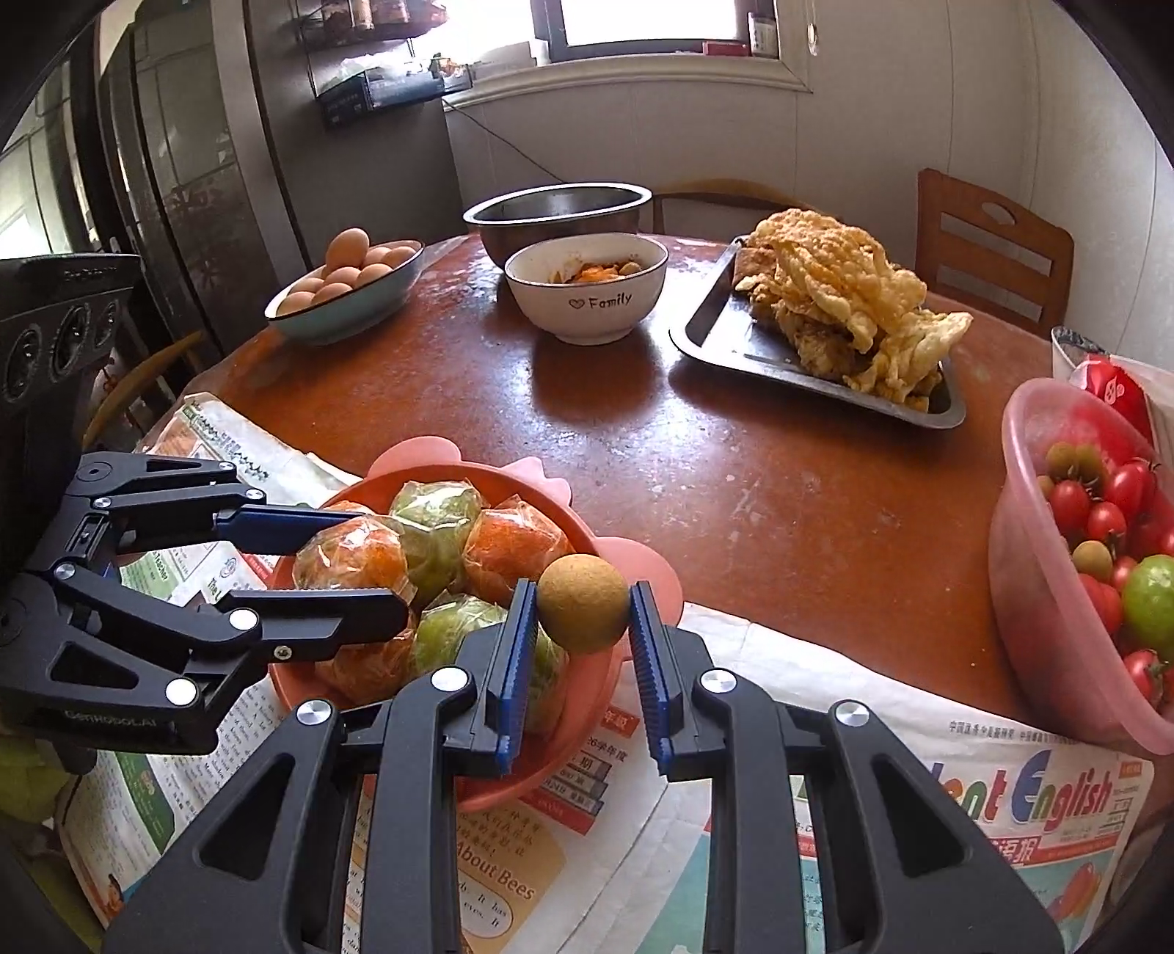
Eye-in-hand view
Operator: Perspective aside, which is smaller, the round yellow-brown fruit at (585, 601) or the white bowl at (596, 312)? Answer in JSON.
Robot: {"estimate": "round yellow-brown fruit"}
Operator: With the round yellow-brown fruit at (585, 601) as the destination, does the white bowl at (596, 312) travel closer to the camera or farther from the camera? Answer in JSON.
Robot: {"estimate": "closer"}
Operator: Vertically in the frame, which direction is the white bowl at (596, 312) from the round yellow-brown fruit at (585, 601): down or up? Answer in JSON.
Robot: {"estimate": "up"}
